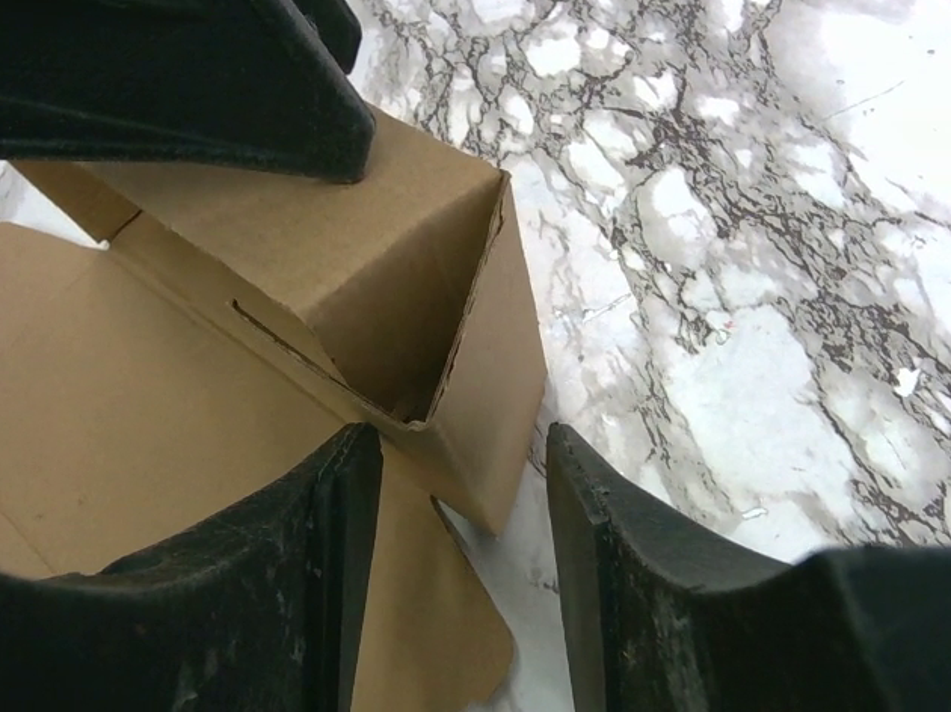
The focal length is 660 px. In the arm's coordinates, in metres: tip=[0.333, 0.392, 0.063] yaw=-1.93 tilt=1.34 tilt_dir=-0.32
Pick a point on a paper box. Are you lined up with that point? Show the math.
Paper box: at (118, 421)
Spot straight below the gripper: (460, 436)
Gap right in the picture ≈ -0.130 m
Gap up in the picture ≈ 0.029 m
Picture right, in the arm's axes = (cos(yaw), sin(yaw)) = (cos(-1.93), sin(-1.93)) = (-0.352, -0.936)
Picture up, in the arm's axes = (-sin(yaw), cos(yaw)) = (0.936, -0.352)
Move = gap right × picture right + gap up × picture up = -0.130 × (-0.352, -0.936) + 0.029 × (0.936, -0.352) = (0.073, 0.111) m
Goal = tip + move = (0.333, 0.392) + (0.073, 0.111) = (0.406, 0.503) m
Distance to move = √(0.073² + 0.111²) = 0.133 m
Lined up (within 0.02 m)? 0.133 ≥ 0.02, so no
